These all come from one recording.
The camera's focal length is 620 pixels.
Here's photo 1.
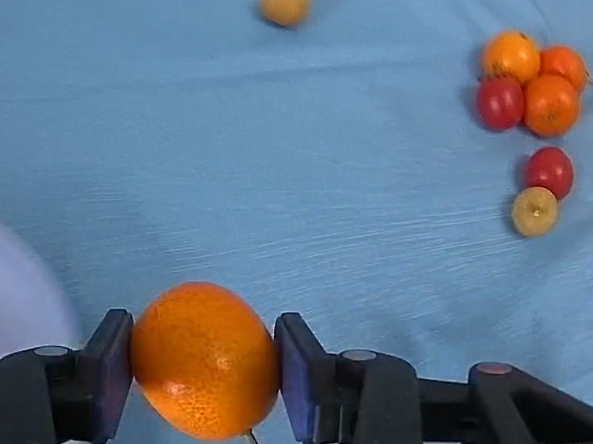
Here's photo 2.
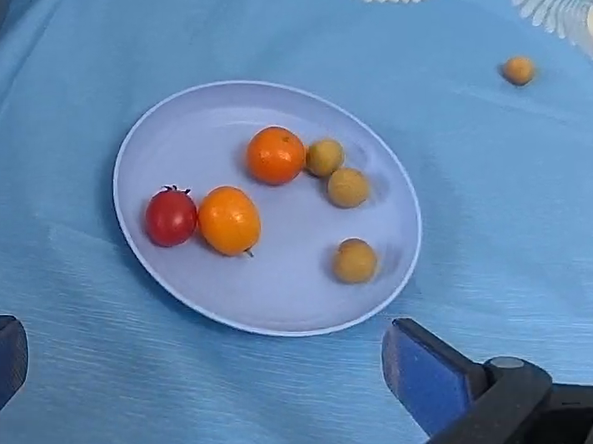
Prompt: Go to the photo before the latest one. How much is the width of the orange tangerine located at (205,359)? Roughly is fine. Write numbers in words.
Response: Three centimetres

